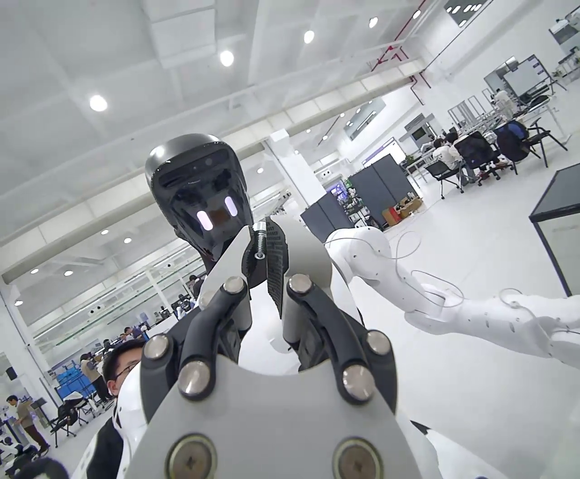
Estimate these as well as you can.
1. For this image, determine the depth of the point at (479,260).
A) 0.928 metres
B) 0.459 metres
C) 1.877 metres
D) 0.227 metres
C
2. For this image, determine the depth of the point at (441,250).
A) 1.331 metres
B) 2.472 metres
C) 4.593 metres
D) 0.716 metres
B
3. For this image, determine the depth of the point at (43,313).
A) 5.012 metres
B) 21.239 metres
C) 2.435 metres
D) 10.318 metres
A
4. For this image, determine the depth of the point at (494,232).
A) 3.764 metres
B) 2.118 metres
B
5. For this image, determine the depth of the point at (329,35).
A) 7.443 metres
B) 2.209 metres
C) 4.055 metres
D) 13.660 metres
C
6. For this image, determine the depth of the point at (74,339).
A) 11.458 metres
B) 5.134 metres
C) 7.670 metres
B
